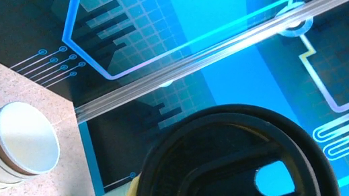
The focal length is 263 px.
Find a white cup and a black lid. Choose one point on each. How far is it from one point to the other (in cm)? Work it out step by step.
White cup: pixel (20, 145), depth ≈ 27.9 cm
Black lid: pixel (239, 183), depth ≈ 10.4 cm
Gap across the image ≈ 21.3 cm
Depth gap = 27.9 − 10.4 = 17.5 cm
Straight-line distance = √(gap across the image² + depth gap²) = √(21.3² + 17.5²) = 27.6 cm
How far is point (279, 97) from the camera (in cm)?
77.0
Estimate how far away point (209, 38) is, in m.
0.791
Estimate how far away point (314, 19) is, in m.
0.819
